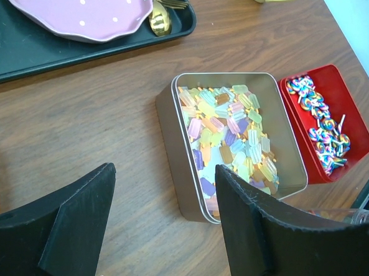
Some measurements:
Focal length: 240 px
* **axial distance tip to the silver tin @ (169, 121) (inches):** 5.1
